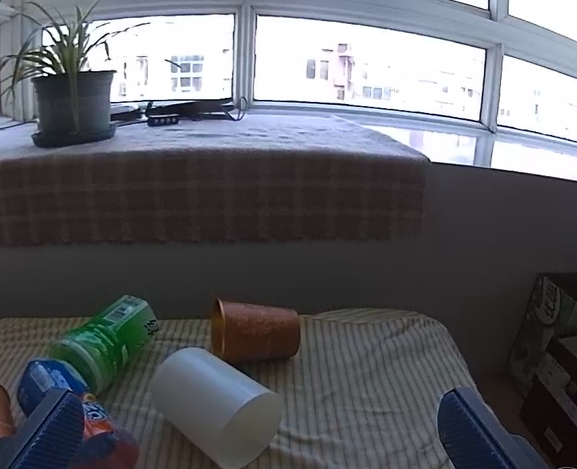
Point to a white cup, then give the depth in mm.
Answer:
[215, 407], 281 mm

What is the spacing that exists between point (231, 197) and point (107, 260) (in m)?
0.20

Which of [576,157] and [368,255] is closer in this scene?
[368,255]

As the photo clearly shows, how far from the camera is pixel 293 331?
0.42 metres

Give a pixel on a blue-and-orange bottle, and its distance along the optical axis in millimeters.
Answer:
(108,448), 252 millimeters

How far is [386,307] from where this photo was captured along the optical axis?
2.168ft

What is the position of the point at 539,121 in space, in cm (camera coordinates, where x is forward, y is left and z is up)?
(144.0, -101.1, 47.0)

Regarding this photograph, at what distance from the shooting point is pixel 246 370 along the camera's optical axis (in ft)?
1.35

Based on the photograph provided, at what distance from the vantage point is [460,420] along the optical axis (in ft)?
0.30

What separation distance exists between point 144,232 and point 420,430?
16.71 inches

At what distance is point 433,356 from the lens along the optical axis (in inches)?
17.66

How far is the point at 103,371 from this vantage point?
1.117ft

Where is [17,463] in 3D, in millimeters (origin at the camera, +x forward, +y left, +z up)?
(64, 56, -46)

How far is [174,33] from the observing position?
115.5 centimetres

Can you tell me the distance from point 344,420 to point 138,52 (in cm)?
120.3

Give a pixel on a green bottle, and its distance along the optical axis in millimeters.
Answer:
(106,340), 357 millimeters

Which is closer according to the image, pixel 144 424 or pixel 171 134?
pixel 144 424

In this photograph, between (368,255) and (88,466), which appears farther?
(368,255)

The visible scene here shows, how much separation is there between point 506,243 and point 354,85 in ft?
2.70

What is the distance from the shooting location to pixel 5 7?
34.72 inches

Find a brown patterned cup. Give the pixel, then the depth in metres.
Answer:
[257, 329], 0.403 metres
